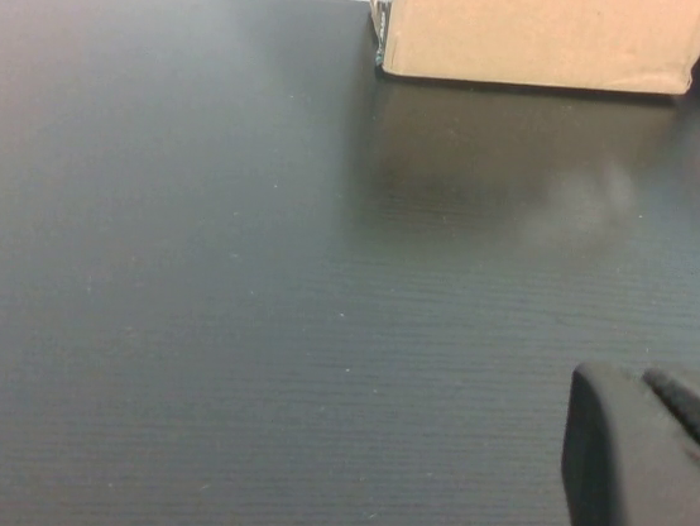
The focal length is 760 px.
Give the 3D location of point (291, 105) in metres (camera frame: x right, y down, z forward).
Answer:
(-0.035, -0.093, 0.453)

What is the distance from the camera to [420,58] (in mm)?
490

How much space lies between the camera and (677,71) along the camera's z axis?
0.504m

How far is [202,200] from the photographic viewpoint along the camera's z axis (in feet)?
1.228

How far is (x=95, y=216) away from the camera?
356 millimetres

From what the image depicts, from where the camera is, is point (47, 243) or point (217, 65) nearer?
point (47, 243)

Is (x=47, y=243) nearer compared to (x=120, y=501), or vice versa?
(x=120, y=501)

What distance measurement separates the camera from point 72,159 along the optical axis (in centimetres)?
38.8

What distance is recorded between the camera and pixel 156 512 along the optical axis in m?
0.247

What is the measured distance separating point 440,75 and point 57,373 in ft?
1.035

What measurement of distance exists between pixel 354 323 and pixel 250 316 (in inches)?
1.71

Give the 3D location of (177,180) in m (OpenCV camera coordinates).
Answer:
(-0.087, -0.042, 0.385)

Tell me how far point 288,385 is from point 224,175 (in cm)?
14.2

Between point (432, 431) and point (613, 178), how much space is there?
218 millimetres

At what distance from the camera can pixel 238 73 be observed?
1.560 feet

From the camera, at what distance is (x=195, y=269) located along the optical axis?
33.6 centimetres

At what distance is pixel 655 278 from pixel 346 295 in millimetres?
150

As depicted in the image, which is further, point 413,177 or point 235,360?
point 413,177

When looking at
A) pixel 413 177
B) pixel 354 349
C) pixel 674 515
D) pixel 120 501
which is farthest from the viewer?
pixel 413 177

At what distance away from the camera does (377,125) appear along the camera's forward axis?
44.7cm

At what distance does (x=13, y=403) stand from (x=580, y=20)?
1.270 feet

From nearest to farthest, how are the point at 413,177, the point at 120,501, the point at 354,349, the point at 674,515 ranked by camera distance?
the point at 674,515 < the point at 120,501 < the point at 354,349 < the point at 413,177

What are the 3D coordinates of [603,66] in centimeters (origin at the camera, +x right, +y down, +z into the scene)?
(16.3, -12.7, 49.9)
